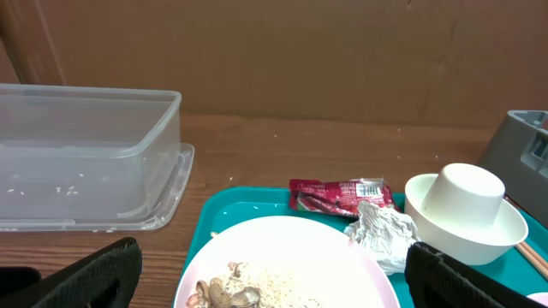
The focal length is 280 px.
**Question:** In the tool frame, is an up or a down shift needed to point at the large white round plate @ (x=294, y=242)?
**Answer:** It's down in the gripper's frame.

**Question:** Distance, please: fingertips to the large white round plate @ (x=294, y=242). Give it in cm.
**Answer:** It's 21cm.

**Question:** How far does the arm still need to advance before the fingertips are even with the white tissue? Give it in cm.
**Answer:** It's 15cm.

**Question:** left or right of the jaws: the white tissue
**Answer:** It's right for the white tissue.

